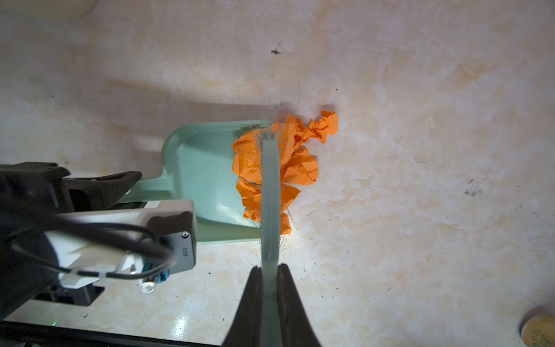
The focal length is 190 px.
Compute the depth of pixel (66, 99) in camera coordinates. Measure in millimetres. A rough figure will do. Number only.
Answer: 235
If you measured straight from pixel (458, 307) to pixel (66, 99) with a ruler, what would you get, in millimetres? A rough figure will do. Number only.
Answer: 619
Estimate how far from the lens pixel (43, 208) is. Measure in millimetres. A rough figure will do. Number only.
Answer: 127
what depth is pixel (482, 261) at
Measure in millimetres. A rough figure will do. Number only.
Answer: 294
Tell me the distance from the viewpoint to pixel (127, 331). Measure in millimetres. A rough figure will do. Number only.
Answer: 297
